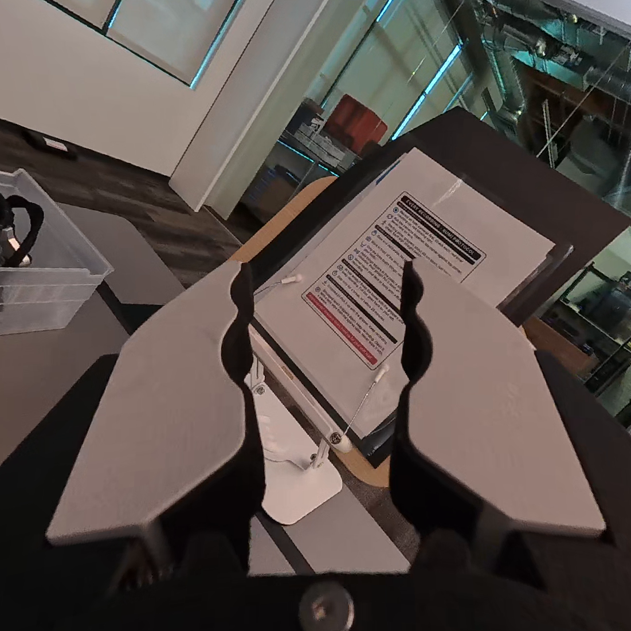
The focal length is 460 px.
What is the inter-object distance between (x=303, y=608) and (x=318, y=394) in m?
0.46

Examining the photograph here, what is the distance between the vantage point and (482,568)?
0.223ft

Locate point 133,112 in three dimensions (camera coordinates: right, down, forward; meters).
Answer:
(-1.253, -1.412, 3.173)

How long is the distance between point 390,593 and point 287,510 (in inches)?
21.42

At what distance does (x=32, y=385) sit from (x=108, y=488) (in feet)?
1.62

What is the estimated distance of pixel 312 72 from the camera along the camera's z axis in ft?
11.41

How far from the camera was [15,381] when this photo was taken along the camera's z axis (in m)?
0.48

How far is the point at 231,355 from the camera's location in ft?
0.32

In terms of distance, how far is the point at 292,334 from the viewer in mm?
538

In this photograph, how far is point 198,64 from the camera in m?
3.29

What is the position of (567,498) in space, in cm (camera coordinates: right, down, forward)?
(3.6, 2.6, 6.6)

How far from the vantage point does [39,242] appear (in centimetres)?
60.0

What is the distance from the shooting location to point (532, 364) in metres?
0.09

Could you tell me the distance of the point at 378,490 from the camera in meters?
2.07

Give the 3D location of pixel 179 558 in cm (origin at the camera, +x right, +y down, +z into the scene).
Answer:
(-1.9, 3.5, 6.9)
